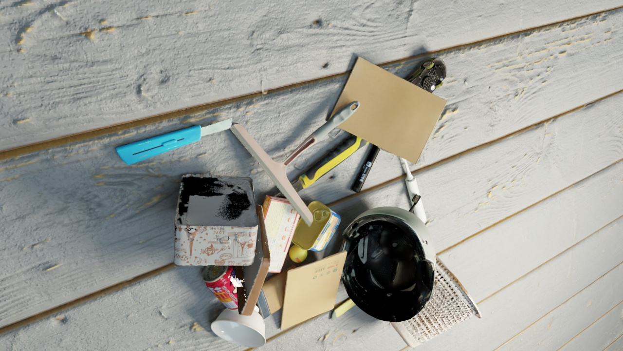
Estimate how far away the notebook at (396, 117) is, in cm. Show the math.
Edges: (342, 88), (432, 133)
Real span across the line of sight ≈ 20.9 cm
Apparent span = √((432 − 342)² + (133 − 88)²) = 101 px
Focal length ≈ 450 px
Depth = focal length × real span ÷ apparent span = 450 × 20.9 ÷ 101 = 93.1 cm
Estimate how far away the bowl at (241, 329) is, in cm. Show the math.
Edges: (210, 327), (265, 327)
Real span across the line of sight ≈ 11.4 cm
Apparent span = 265 − 210 = 55 px
Depth = focal length × real span ÷ apparent span = 450 × 11.4 ÷ 55 = 93.3 cm
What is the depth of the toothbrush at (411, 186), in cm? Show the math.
Edges: (404, 158), (419, 219)
Real span across the line of sight ≈ 15.6 cm
Apparent span = √((419 − 404)² + (219 − 158)²) = 63 px
Depth = focal length × real span ÷ apparent span = 450 × 15.6 ÷ 63 = 111.4 cm
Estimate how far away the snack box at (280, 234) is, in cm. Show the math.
Edges: (272, 196), (279, 272)
Real span across the line of sight ≈ 15.4 cm
Apparent span = √((279 − 272)² + (272 − 196)²) = 76 px
Depth = focal length × real span ÷ apparent span = 450 × 15.4 ÷ 76 = 91.2 cm
